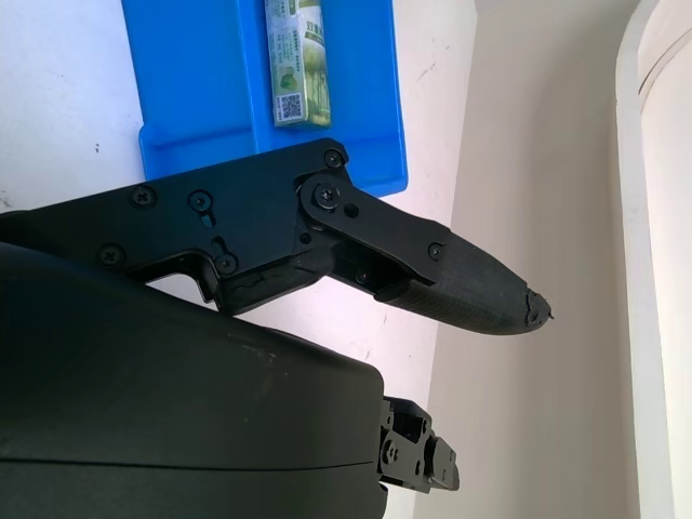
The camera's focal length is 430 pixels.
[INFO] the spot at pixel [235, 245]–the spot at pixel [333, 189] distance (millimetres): 21
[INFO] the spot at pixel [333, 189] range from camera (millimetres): 80
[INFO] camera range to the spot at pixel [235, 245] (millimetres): 72
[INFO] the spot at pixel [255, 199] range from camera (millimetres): 75
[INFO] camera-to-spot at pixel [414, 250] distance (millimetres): 85
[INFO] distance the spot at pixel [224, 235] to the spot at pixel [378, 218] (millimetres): 29
